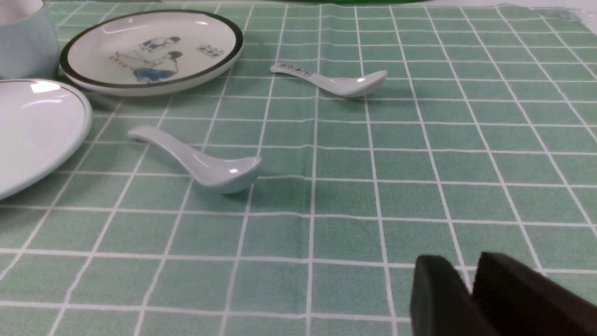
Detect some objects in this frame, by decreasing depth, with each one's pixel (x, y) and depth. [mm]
1. white plate: [153, 52], 479 mm
2. white ceramic spoon: [349, 87], 407 mm
3. white plate: [43, 122], 369 mm
4. white ceramic spoon: [222, 176], 313 mm

